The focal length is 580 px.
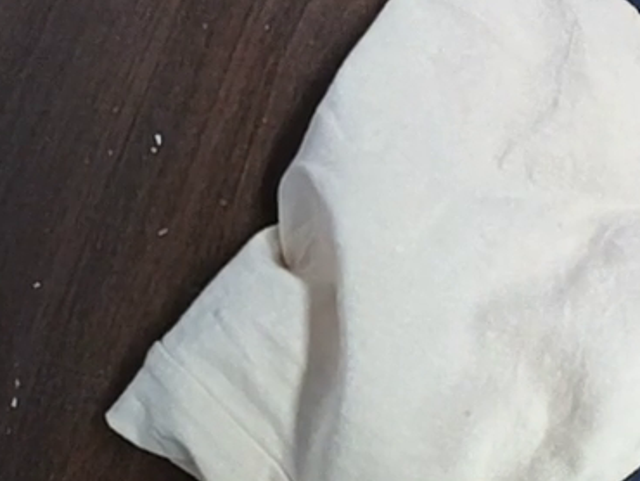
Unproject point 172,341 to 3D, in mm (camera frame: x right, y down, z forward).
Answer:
(-35, 24, 133)

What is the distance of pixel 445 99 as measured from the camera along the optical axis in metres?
0.153

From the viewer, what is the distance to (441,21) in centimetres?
16.2

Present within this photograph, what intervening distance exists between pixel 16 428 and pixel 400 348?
10.6cm

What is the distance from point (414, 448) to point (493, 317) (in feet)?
0.118

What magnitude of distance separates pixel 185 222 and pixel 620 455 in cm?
12.3

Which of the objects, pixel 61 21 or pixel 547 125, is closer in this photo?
pixel 547 125

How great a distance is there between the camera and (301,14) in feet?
0.583

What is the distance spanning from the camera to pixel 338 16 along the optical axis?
177 mm

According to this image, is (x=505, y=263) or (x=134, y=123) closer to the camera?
(x=505, y=263)

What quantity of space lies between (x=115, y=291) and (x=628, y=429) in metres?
0.132

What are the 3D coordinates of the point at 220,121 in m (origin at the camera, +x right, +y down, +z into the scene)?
(-0.028, -0.035, 0.166)

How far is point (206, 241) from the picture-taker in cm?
15.5

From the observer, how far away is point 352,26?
176 millimetres

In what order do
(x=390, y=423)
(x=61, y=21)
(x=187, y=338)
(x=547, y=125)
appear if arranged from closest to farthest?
(x=390, y=423)
(x=187, y=338)
(x=547, y=125)
(x=61, y=21)

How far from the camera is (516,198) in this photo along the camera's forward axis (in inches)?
5.71

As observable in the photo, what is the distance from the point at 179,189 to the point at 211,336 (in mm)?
48

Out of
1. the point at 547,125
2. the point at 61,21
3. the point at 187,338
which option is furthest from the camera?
the point at 61,21

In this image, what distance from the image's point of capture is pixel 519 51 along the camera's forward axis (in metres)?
0.162

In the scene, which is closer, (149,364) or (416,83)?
(149,364)

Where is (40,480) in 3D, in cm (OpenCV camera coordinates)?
(-7.5, 6.4, 13.5)

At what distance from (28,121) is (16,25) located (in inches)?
1.75

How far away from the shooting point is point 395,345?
0.399ft
